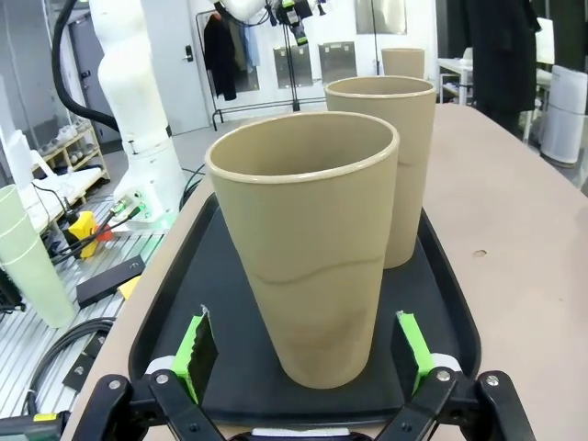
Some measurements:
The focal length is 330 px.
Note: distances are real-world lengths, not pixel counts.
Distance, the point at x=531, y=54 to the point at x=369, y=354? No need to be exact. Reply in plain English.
Just about 210 cm.
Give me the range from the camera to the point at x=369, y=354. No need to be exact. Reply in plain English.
The point at x=369, y=354 sits about 22 cm away.
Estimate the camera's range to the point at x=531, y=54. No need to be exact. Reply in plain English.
Depth: 142 cm.
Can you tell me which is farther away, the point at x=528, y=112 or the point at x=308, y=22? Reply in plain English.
The point at x=308, y=22 is deeper.
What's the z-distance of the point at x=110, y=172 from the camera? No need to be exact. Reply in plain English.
The camera is 323 cm from the point at x=110, y=172.
